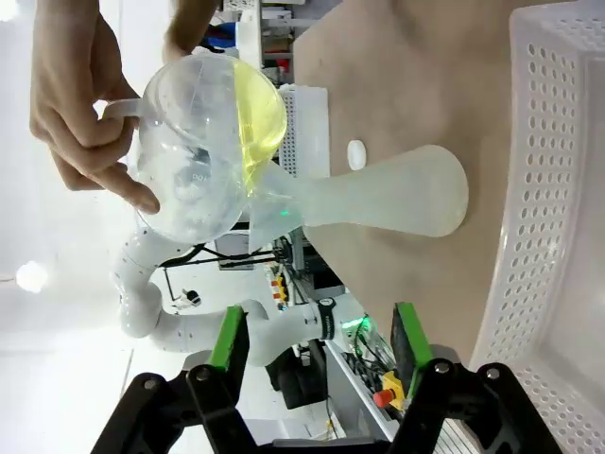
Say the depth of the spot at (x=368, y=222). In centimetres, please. About 33.9 centimetres.
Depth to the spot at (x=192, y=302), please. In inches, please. Estimated at 108.0 inches.
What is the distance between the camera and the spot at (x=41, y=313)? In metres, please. Somewhere near 4.048 metres.
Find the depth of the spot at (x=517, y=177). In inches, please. Maybe 7.3 inches.
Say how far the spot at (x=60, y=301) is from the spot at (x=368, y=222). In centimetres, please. 555.0 centimetres
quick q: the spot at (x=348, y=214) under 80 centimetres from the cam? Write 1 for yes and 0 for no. 1
